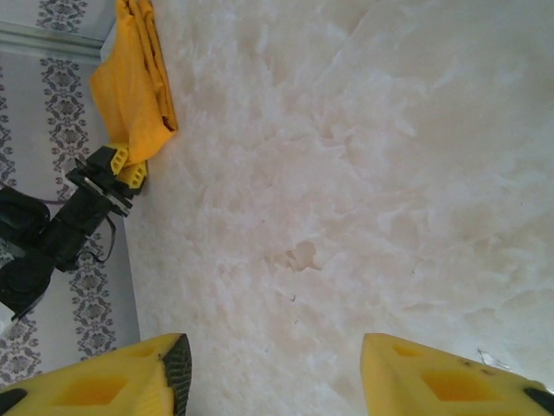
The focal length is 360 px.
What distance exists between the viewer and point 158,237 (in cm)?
58.8

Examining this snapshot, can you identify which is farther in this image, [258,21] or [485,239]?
[258,21]

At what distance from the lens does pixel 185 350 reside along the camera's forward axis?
0.296 feet

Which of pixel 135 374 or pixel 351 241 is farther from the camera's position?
pixel 351 241

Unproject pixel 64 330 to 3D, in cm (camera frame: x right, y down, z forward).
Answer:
(-41.0, 23.7, 68.6)

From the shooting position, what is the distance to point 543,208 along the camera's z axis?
0.183m

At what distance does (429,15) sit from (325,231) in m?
0.166

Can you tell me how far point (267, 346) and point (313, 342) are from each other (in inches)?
2.92

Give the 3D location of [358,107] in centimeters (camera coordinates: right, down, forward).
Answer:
(5.9, -7.3, 26.4)

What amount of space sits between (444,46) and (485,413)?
0.696ft

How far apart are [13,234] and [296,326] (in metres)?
0.390

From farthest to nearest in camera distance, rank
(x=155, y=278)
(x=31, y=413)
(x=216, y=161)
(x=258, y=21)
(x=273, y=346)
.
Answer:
(x=155, y=278) → (x=216, y=161) → (x=273, y=346) → (x=258, y=21) → (x=31, y=413)

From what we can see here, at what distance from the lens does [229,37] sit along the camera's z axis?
380mm

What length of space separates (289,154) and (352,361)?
18.1cm

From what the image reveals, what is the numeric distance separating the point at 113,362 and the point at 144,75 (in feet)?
1.629

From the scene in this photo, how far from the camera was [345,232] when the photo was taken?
0.932 feet

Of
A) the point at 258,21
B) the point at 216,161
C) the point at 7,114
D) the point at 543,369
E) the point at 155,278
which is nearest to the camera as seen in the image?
the point at 543,369

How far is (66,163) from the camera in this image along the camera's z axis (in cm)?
72.2

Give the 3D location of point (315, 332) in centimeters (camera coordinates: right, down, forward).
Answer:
(3.4, 11.1, 32.1)

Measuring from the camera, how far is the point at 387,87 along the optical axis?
0.244m

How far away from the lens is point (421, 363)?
72 millimetres

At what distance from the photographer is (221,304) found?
44.8cm
